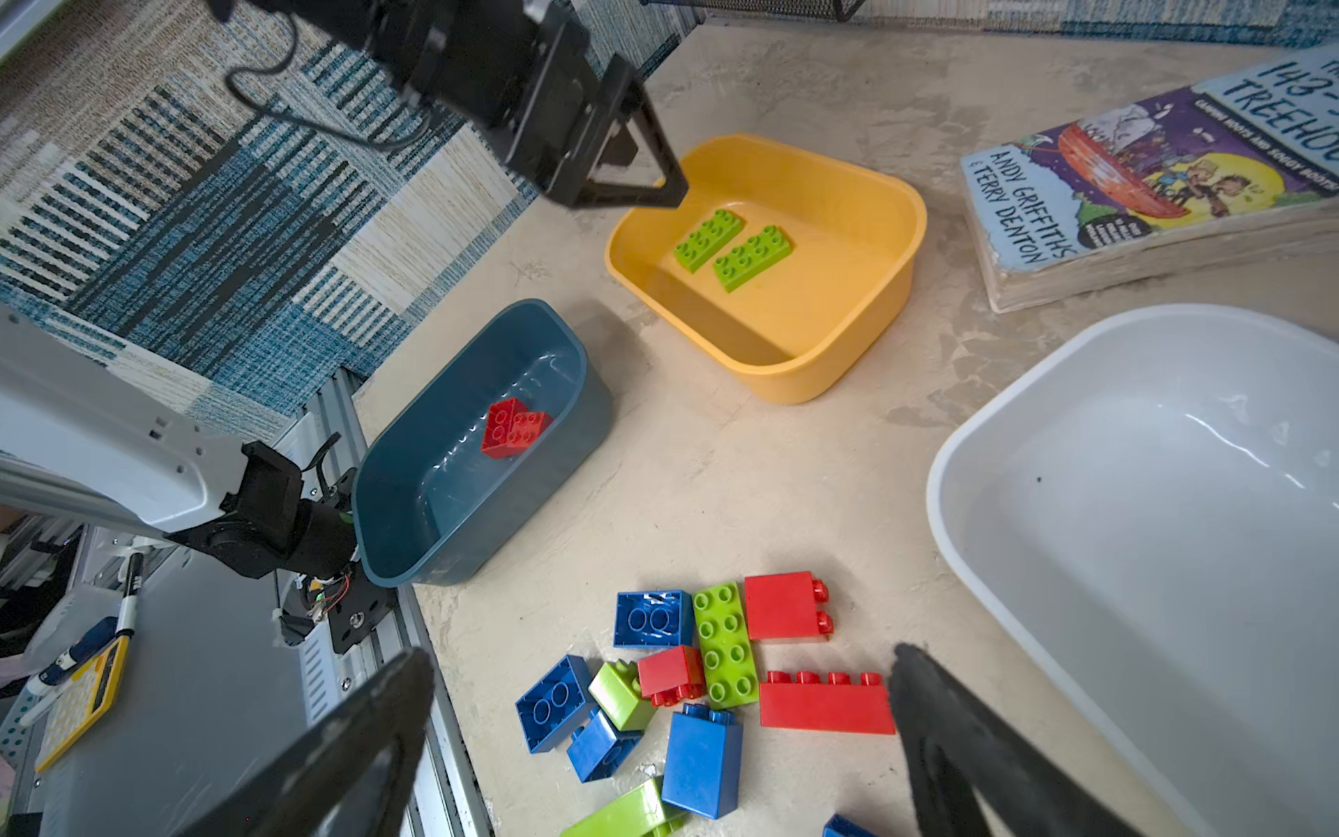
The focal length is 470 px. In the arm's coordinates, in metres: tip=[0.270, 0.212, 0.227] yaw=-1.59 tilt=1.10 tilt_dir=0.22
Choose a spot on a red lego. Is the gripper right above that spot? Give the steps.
Red lego: at (839, 704)
Where the gripper would land: (820, 723)
Gap right in the image ≈ 0.011 m
Gap up in the image ≈ 0.007 m
Image right, in the arm's axes = (cos(yaw), sin(yaw)) = (cos(-1.59), sin(-1.59)) = (-0.019, -1.000)
Image up, in the arm's axes = (-sin(yaw), cos(yaw)) = (1.000, -0.019)
Move = gap right × image right + gap up × image up = 0.011 × (-0.019, -1.000) + 0.007 × (1.000, -0.019) = (0.007, -0.011) m
Goal = tip + move = (0.270, 0.212) + (0.007, -0.011) = (0.277, 0.201) m
Length of the move = √(0.007² + (-0.011)²) = 0.013 m
Lined up (within 0.02 m)? 0.013 < 0.02, so yes
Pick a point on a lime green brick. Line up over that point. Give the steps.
Lime green brick: at (718, 605)
Where the gripper would land: (820, 723)
Gap right in the image ≈ -0.055 m
Gap up in the image ≈ 0.061 m
Image right, in the arm's axes = (cos(yaw), sin(yaw)) = (cos(-1.59), sin(-1.59)) = (-0.019, -1.000)
Image up, in the arm's axes = (-sin(yaw), cos(yaw)) = (1.000, -0.019)
Move = gap right × image right + gap up × image up = -0.055 × (-0.019, -1.000) + 0.061 × (1.000, -0.019) = (0.062, 0.054) m
Goal = tip + move = (0.270, 0.212) + (0.062, 0.054) = (0.332, 0.266) m
Length of the move = √(0.062² + 0.054²) = 0.082 m
Already lined up (within 0.02 m)? 0.082 ≥ 0.02, so no
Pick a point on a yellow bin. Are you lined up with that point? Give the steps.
Yellow bin: at (788, 333)
Where the gripper would land: (820, 723)
Gap right in the image ≈ 0.016 m, after correcting for the viewing angle (in raw pixels, the point is left of the landing spot)
Gap up in the image ≈ 0.254 m
Image right, in the arm's axes = (cos(yaw), sin(yaw)) = (cos(-1.59), sin(-1.59)) = (-0.019, -1.000)
Image up, in the arm's axes = (-sin(yaw), cos(yaw)) = (1.000, -0.019)
Move = gap right × image right + gap up × image up = 0.016 × (-0.019, -1.000) + 0.254 × (1.000, -0.019) = (0.254, -0.021) m
Goal = tip + move = (0.270, 0.212) + (0.254, -0.021) = (0.524, 0.191) m
Length of the move = √(0.254² + (-0.021)²) = 0.255 m
Lined up (within 0.02 m)? 0.255 ≥ 0.02, so no
